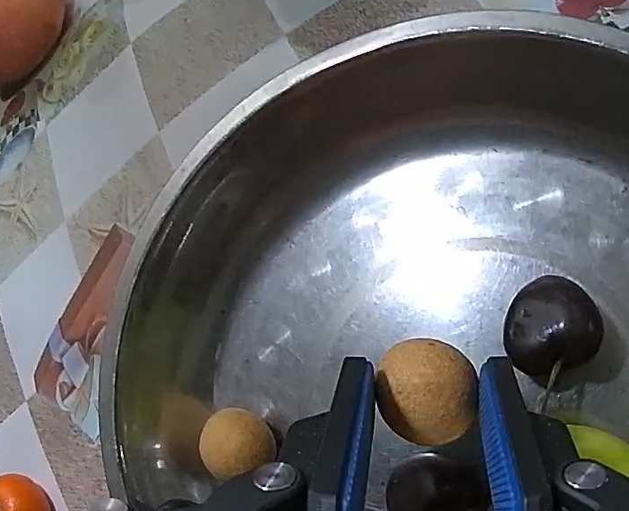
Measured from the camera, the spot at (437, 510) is thirteen centimetres away.
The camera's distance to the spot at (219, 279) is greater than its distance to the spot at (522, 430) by ten centimetres.
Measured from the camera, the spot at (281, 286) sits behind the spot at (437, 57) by four centimetres.
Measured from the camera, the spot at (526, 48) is fourteen centimetres away.
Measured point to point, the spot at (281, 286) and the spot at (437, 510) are nine centimetres apart.
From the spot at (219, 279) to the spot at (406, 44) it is ten centimetres.
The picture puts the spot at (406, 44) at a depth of fifteen centimetres.
